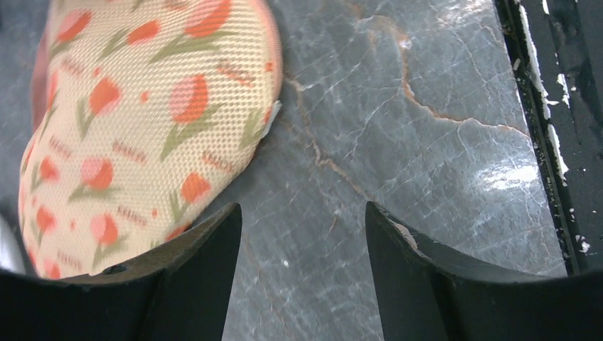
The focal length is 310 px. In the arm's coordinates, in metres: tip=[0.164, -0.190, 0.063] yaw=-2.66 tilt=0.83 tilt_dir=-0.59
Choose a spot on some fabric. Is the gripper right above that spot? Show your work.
Fabric: pixel (164, 87)
Where the gripper would land: (341, 188)
Gap right in the image: about -0.091 m
Gap up in the image: about 0.062 m
Image right, in the arm's axes = (cos(yaw), sin(yaw)) = (cos(-2.66), sin(-2.66)) = (-0.886, -0.463)
Image up, in the arm's axes = (-sin(yaw), cos(yaw)) = (0.463, -0.886)
Move = gap right * image right + gap up * image up = -0.091 * (-0.886, -0.463) + 0.062 * (0.463, -0.886) = (0.109, -0.013) m
New position = tip + move = (0.164, -0.190) + (0.109, -0.013) = (0.273, -0.203) m
Length of the move = sqrt(0.109^2 + (-0.013)^2) = 0.110 m
Lined up (within 0.02 m)? 0.110 >= 0.02, so no
